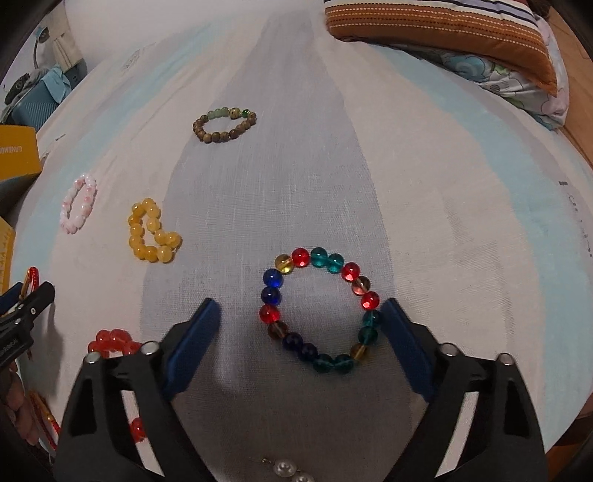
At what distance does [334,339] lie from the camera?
0.105 metres

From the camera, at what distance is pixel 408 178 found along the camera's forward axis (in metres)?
0.155

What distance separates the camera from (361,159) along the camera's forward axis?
163 millimetres

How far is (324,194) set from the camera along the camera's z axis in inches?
5.72

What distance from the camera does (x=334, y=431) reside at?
83mm

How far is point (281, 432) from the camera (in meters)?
0.082

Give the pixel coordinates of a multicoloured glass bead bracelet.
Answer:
(319, 308)

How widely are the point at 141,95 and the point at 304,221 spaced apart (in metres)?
0.423

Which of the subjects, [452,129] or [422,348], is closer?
[422,348]

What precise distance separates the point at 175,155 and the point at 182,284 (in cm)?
11.8

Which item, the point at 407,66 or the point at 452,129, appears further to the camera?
the point at 407,66

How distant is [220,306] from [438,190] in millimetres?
169

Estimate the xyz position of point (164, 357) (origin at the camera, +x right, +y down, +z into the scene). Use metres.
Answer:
(-0.049, 0.041, 0.062)

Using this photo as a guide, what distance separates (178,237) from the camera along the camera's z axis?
0.413 ft

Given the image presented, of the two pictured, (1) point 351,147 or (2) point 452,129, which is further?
(2) point 452,129

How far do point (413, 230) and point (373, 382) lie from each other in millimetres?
94

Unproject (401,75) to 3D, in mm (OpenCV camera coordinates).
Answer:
(170, -286, 289)

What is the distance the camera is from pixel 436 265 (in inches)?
4.81
